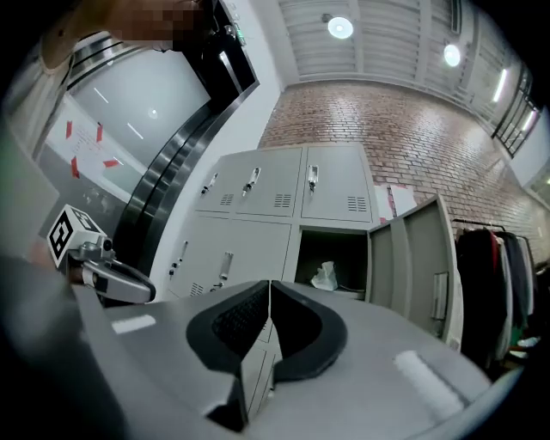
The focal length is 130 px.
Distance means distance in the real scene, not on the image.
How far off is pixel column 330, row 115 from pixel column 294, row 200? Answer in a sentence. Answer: The 3D distance between pixel column 294, row 200 and pixel column 330, row 115 comes to 161.8 centimeters.
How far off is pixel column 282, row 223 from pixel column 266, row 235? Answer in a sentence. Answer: The 3D distance between pixel column 266, row 235 and pixel column 282, row 223 comes to 7.4 centimeters.
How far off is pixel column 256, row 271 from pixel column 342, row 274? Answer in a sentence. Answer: The 3D distance between pixel column 342, row 274 and pixel column 256, row 271 comes to 43.5 centimeters.
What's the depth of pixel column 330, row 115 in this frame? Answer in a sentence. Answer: In camera coordinates, pixel column 330, row 115 has a depth of 133.6 centimeters.
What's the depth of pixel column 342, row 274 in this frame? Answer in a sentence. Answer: Seen from the camera, pixel column 342, row 274 lies at a depth of 57.7 centimeters.
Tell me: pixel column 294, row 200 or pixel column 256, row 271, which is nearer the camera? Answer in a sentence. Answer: In this photo, of pixel column 294, row 200 and pixel column 256, row 271, the one closer to the camera is pixel column 256, row 271.
